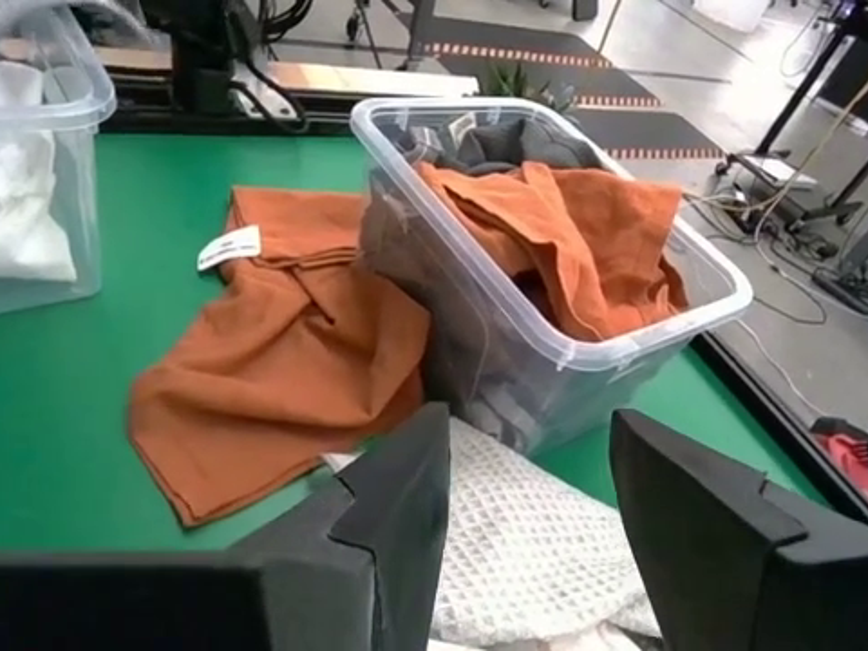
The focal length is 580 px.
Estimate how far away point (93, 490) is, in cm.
31.3
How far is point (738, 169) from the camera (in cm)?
308.6
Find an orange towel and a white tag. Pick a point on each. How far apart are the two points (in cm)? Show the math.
Orange towel: pixel (572, 228), depth ≈ 35.9 cm
White tag: pixel (232, 248), depth ≈ 45.3 cm
Offset in the image plane ≈ 25.0 cm
Depth offset = 45.3 - 35.9 = 9.4 cm
Distance = √(offset in the image plane² + depth offset²) = √(25.0² + 9.4²) = 26.7 cm
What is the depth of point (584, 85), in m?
3.424
